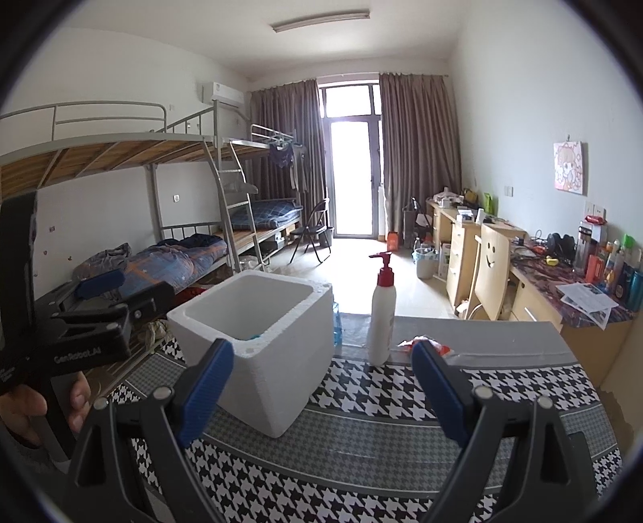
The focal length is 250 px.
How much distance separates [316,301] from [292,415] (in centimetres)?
16.6

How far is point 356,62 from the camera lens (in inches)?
108.96

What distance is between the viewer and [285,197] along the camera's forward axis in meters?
3.92

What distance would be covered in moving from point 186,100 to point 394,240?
3.47 metres

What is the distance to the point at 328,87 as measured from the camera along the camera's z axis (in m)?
3.20

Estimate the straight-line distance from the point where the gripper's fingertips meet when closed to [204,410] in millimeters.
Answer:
73

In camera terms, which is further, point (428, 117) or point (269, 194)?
point (269, 194)

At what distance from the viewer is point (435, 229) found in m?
2.62

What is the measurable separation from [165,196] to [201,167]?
0.77 metres

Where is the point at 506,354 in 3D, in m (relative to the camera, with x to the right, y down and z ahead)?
(0.371, 0.160, 0.372)

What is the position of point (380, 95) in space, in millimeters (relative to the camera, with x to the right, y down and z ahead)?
(886, -2691, 2927)

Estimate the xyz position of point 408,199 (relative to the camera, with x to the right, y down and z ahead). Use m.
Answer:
(1.291, -1.121, 3.426)

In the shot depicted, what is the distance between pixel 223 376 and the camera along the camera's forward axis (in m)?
0.10

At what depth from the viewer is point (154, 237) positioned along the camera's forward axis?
221.4 centimetres

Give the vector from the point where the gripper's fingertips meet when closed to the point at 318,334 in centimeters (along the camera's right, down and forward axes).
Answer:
(-0.6, 4.7, 20.3)

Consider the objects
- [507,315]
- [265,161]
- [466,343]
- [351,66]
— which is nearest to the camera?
[466,343]

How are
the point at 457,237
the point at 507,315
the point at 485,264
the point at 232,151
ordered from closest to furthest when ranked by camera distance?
the point at 507,315, the point at 485,264, the point at 457,237, the point at 232,151

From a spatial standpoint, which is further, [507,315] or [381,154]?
[381,154]

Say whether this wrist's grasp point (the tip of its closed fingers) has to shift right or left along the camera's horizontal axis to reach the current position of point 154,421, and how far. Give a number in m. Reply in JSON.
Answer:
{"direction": "left", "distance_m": 0.053}

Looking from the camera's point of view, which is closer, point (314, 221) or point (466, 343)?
point (466, 343)

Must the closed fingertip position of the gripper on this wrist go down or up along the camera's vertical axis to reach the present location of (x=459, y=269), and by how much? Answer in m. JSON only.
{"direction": "up", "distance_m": 0.071}

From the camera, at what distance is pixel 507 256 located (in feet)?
2.65

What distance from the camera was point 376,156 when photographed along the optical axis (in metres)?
3.48

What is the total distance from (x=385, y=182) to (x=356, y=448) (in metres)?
3.72

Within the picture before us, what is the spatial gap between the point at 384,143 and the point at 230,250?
272.2 centimetres

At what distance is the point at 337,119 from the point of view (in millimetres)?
3380

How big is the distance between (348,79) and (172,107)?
2633 mm
